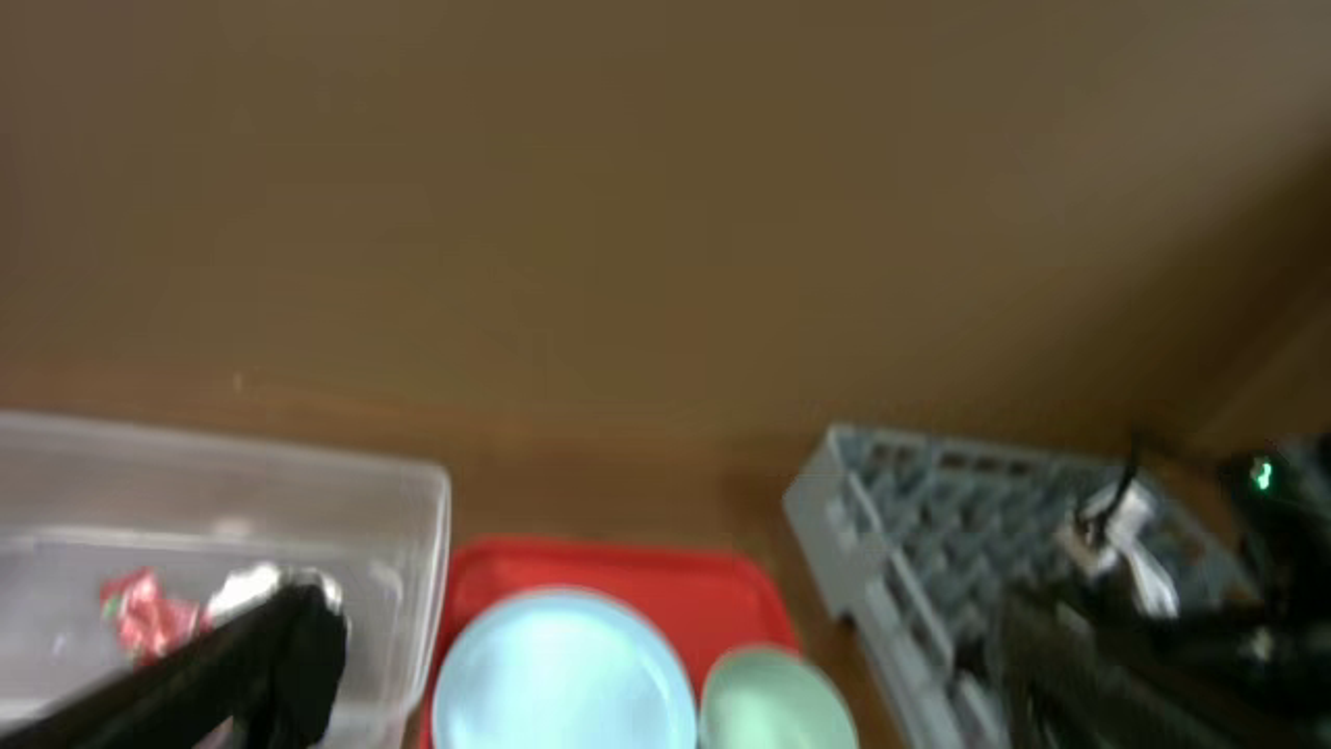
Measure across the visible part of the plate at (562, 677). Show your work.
Actual size ~ 17.4 cm
Opposite edges: (444, 668), (683, 668)
Size in the image = 683 - 444 = 239 px
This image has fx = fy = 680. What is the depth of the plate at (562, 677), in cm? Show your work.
Distance = focal length * actual size / size in the image = 680 * 17.4 / 239 = 49.5 cm
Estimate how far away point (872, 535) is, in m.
0.604
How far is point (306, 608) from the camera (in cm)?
8.7
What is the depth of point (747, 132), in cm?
57.2
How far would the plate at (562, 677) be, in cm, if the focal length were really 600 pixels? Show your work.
Distance = focal length * actual size / size in the image = 600 * 17.4 / 239 = 43.7 cm
